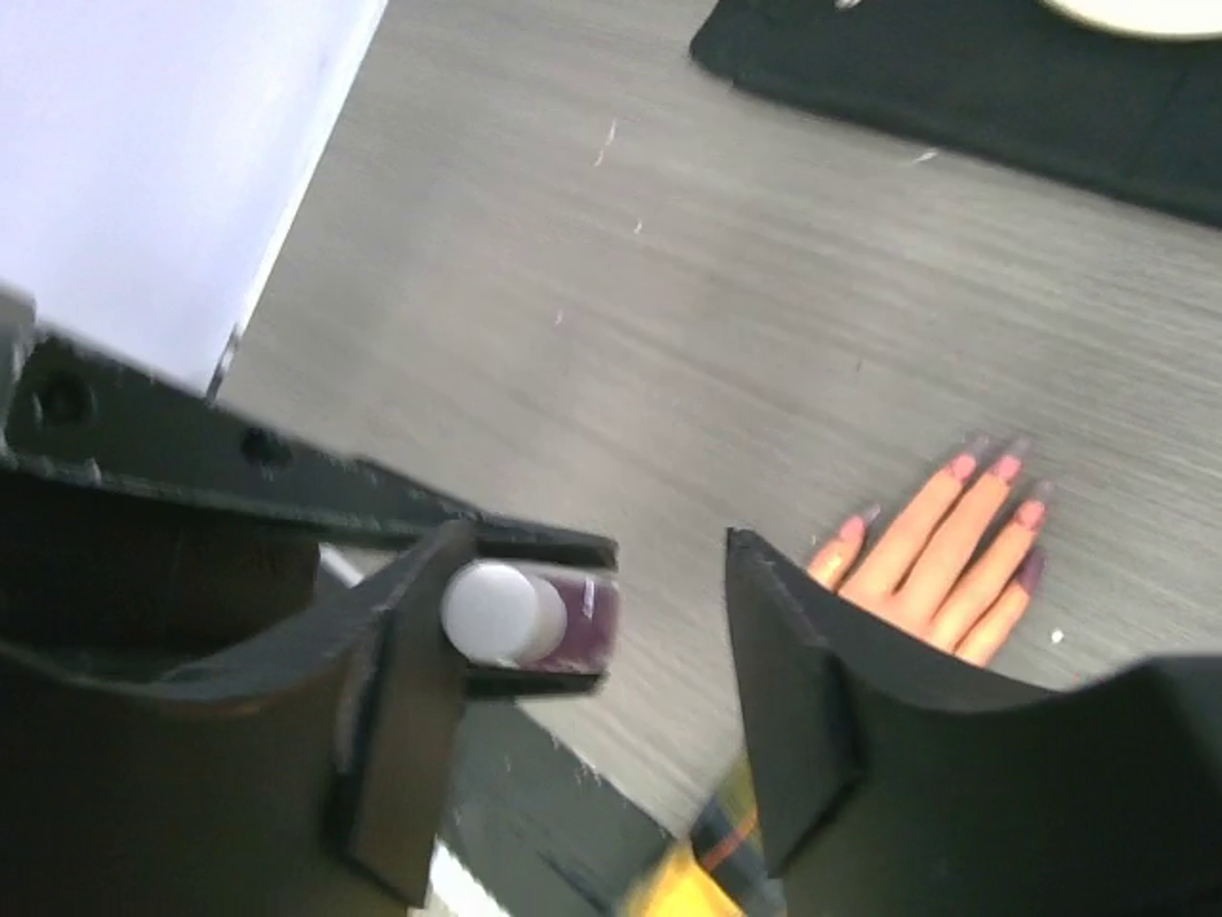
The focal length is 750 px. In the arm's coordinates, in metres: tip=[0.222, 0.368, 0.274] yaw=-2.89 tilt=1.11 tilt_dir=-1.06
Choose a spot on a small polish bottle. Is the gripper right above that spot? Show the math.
Small polish bottle: pixel (520, 616)
Going straight down, the gripper lands at: (839, 573)
Gap right in the picture ~ 0.003 m
Gap up in the picture ~ -0.012 m
Picture right, in the arm's axes = (cos(yaw), sin(yaw)) = (cos(-2.89), sin(-2.89)) = (-0.969, -0.249)
Picture up, in the arm's axes = (-sin(yaw), cos(yaw)) = (0.249, -0.969)
Move = gap right * picture right + gap up * picture up = 0.003 * (-0.969, -0.249) + (-0.012) * (0.249, -0.969) = (-0.006, 0.011) m
New position = tip + move = (0.222, 0.368) + (-0.006, 0.011) = (0.216, 0.379) m
Distance to move = sqrt((-0.006)**2 + 0.011**2) = 0.013 m
Lined up (within 0.02 m)? 0.013 < 0.02, so yes
